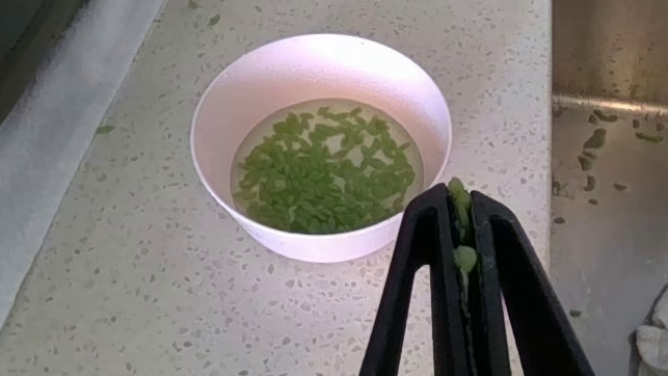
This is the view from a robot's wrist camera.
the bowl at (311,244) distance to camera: 29.5cm.
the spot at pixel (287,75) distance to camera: 33.5cm.
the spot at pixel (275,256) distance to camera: 33.2cm.
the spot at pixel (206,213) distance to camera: 35.0cm.
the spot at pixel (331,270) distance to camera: 32.5cm.
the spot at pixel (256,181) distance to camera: 32.9cm.
